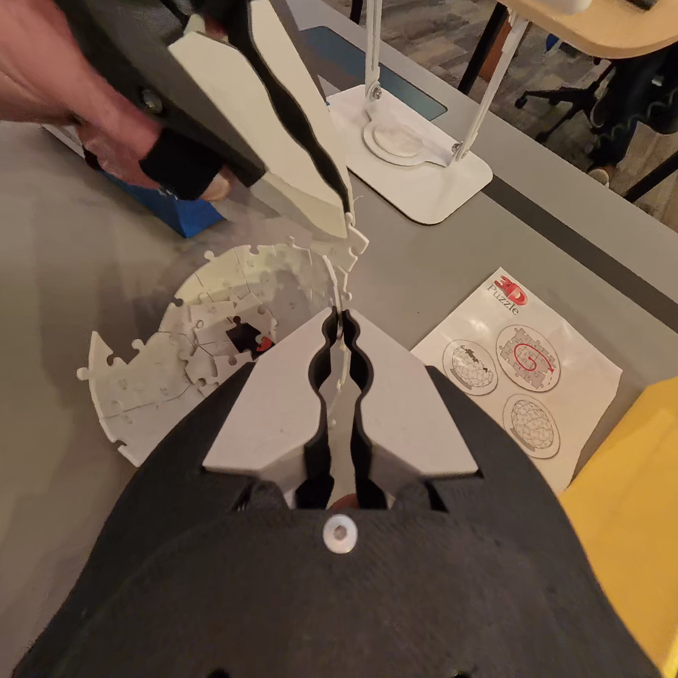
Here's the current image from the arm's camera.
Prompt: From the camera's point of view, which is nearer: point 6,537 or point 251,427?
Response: point 251,427

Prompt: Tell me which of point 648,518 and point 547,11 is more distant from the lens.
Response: point 547,11

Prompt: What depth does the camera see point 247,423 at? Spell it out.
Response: seven centimetres

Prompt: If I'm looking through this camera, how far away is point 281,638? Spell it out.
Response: four centimetres

